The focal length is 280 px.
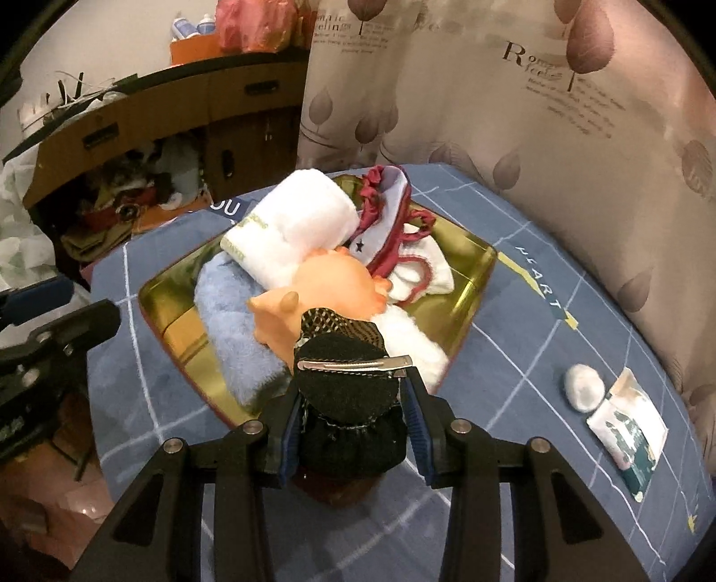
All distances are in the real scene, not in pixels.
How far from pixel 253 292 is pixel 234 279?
0.017 meters

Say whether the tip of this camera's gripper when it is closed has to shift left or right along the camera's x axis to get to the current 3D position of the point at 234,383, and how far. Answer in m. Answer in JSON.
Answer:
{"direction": "left", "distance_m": 0.069}

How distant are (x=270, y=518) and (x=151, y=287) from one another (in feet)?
0.516

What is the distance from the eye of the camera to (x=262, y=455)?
68 mm

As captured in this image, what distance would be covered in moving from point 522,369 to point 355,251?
0.561 feet

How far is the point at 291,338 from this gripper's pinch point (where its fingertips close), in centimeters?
4.0

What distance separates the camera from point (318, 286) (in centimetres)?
14.6

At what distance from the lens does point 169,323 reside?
17.1 cm

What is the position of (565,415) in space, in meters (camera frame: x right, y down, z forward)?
(0.184, 0.098, 0.176)

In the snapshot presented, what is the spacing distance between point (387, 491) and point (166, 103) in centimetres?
75.3

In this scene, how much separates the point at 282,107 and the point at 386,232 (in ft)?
2.228

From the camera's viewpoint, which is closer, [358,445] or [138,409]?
[358,445]

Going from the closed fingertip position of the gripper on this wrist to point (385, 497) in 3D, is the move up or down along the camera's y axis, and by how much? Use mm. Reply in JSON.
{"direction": "down", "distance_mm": 75}

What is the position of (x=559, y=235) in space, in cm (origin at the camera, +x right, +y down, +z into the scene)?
(32.3, -11.0, 34.3)

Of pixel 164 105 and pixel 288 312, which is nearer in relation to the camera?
pixel 288 312

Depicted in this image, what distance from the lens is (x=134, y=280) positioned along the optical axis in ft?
0.632

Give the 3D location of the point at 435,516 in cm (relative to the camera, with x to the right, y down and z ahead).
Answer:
(4.7, 12.6, 12.3)

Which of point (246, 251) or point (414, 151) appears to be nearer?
point (246, 251)

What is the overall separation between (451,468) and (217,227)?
282mm

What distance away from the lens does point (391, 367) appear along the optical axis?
0.348ft

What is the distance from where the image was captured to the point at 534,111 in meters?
0.274

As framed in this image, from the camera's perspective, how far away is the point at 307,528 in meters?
0.112

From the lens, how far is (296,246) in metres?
0.162

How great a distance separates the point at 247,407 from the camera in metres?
0.136

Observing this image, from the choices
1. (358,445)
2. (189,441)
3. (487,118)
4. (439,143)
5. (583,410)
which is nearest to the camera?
(358,445)

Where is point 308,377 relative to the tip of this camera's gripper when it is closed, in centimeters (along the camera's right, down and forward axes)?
(-1.9, -1.0, -3.1)

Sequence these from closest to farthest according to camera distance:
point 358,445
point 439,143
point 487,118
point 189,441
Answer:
1. point 358,445
2. point 189,441
3. point 487,118
4. point 439,143
